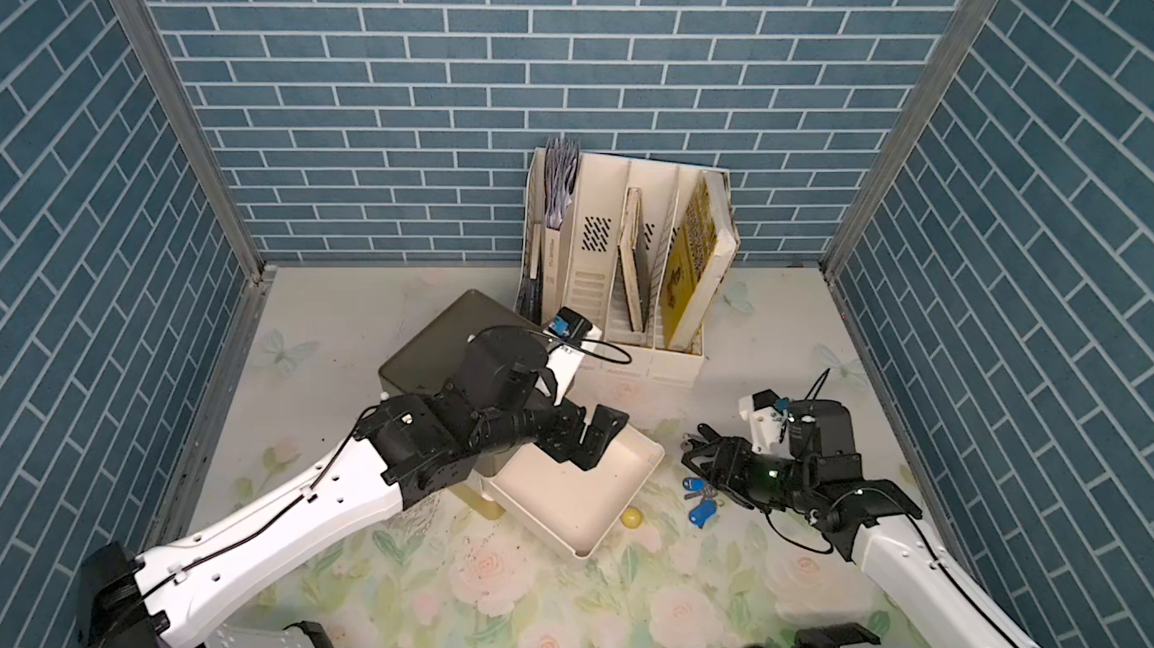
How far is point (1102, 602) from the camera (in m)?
0.694
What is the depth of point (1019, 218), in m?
0.805
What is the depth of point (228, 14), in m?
0.886
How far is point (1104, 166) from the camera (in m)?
0.692
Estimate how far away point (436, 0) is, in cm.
87.3
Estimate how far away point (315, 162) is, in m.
1.084
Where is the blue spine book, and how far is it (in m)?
(558, 195), 0.901 m
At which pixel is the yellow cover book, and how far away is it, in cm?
(708, 244), 91.6 cm
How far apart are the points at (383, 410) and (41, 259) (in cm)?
51.6
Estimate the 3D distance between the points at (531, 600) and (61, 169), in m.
0.816
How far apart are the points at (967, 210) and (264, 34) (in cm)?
108.6
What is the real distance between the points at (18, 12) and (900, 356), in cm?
135.2
